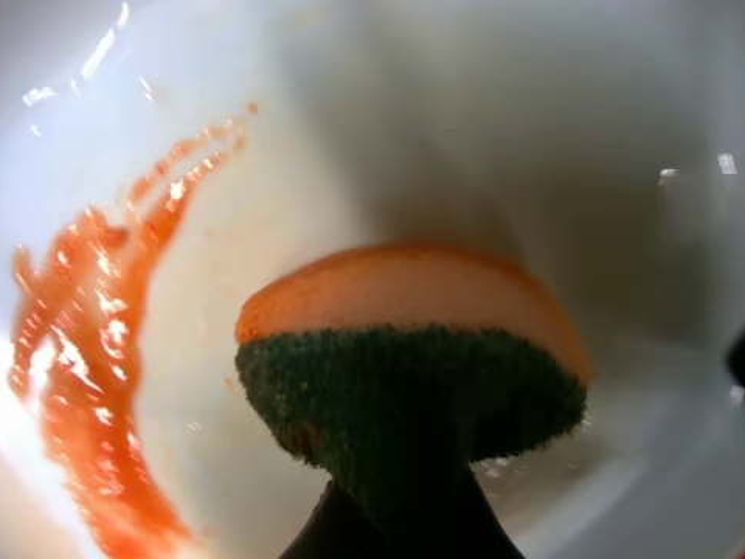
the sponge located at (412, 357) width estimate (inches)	2.1
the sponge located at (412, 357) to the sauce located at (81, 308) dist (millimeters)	55
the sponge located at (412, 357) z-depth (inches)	2.9
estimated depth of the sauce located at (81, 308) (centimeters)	8.2
